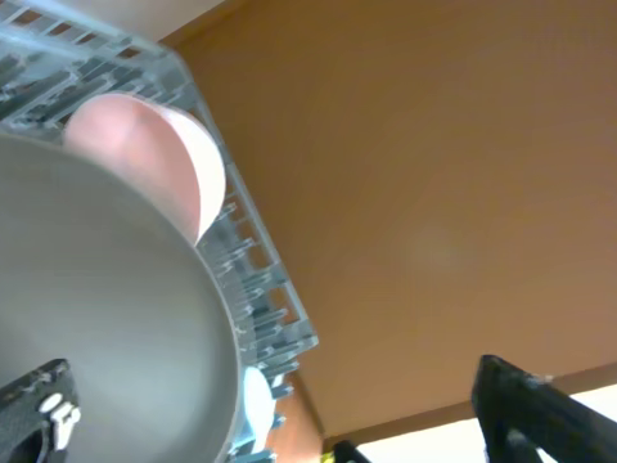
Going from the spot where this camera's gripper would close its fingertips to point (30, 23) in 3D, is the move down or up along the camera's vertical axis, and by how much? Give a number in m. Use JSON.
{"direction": "up", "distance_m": 0.202}

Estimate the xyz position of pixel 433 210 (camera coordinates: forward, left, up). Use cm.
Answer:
(74.3, -21.6, 3.7)

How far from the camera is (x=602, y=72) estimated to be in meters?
0.67

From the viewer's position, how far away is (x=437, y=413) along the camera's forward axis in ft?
2.56

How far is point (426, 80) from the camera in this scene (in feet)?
2.37

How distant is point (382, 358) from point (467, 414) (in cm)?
17.0

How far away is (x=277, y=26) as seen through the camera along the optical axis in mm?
758

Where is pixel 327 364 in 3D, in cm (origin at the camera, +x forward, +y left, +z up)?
(81.3, -3.5, -25.8)

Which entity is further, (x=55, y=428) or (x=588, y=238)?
(x=588, y=238)

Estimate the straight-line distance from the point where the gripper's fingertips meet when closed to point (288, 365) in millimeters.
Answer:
491

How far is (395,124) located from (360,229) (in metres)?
0.19

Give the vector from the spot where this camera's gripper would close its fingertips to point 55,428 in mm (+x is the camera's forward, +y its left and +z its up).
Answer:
(-11, 45, -8)

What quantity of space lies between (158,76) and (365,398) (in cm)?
66.5

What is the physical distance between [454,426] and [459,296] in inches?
9.12

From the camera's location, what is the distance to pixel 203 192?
0.841ft

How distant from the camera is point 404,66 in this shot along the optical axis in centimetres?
72.6

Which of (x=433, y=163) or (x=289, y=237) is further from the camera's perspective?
(x=289, y=237)

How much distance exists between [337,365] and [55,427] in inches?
30.12

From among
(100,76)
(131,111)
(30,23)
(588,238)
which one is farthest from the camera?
(588,238)

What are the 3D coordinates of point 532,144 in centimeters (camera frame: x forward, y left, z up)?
(70.2, -36.3, 14.1)

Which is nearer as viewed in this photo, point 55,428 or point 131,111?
point 55,428

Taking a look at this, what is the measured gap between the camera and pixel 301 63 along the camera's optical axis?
0.76 meters

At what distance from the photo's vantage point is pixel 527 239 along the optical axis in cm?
72.0

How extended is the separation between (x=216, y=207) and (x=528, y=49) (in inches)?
25.19

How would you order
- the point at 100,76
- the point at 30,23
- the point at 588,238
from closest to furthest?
the point at 30,23 < the point at 100,76 < the point at 588,238

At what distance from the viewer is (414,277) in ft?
2.50

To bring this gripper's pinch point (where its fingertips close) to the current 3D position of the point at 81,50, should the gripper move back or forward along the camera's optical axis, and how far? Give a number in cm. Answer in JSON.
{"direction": "forward", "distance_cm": 29.8}
